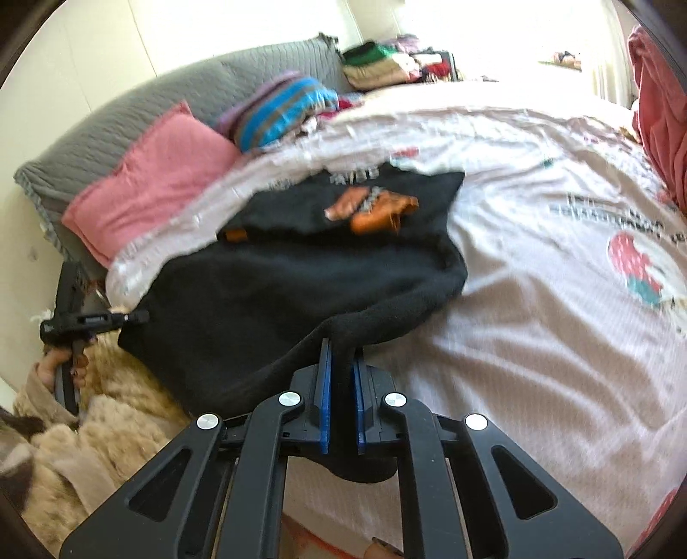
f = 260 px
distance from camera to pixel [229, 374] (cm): 22.2
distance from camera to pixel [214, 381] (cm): 22.3
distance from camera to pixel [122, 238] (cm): 59.9
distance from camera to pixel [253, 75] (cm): 103.4
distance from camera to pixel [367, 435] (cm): 6.5
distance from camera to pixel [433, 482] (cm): 4.4
